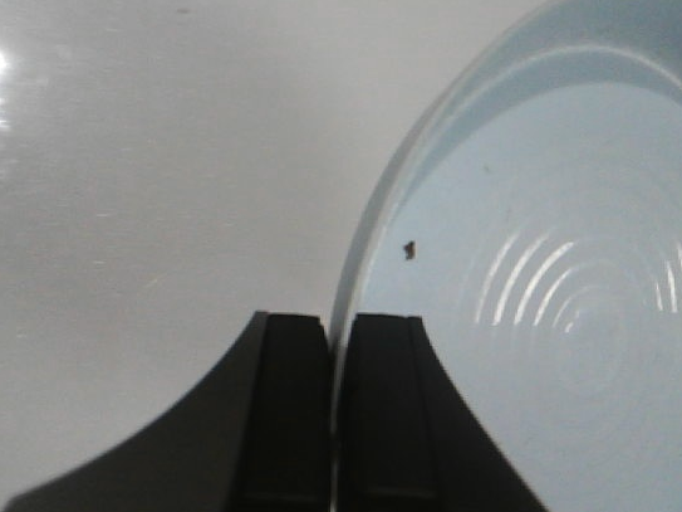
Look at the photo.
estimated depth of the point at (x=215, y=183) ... 12.4 inches
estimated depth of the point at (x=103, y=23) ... 11.9 inches
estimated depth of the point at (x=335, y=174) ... 13.6 inches
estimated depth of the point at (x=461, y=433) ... 3.4 inches
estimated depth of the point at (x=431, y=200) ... 5.5 inches
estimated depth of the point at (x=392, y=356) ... 4.1 inches
